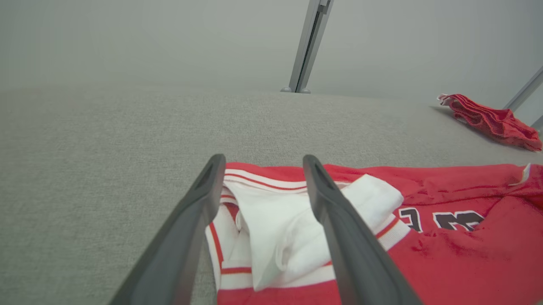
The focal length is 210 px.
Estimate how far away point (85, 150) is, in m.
0.220
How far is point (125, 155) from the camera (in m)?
0.222
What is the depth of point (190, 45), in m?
0.590
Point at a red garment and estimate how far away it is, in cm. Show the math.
Pixel: (496, 123)
Edges: (484, 133), (497, 109)
Size in pixels = √((497 − 484)² + (133 − 109)²) = 27 px
Physical size ≈ 5.0 cm
Depth = focal length × physical size ÷ size in pixels = 210 × 5.0 ÷ 27 = 38.9 cm
